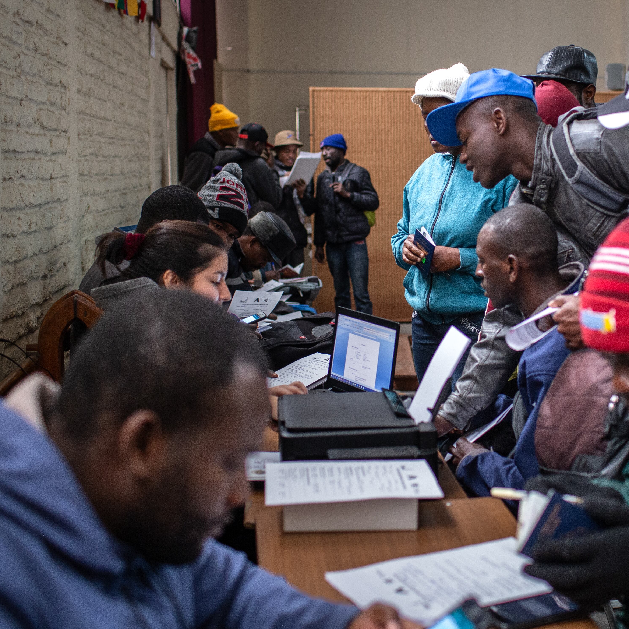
Q: For this image, is the camera closer to the black printer or not, when compared with the black glove at pixel (x=608, y=555)? True or false?
A: False.
Q: Which one is more in the foreground, the white paper document at pixel (x=347, y=481) or the blue baseball cap at pixel (x=472, y=94)?
A: white paper document
Q: What's the range from the camera to the spot at pixel (x=228, y=361) (metres)? Roughly is fine. Number only.
A: 1.3
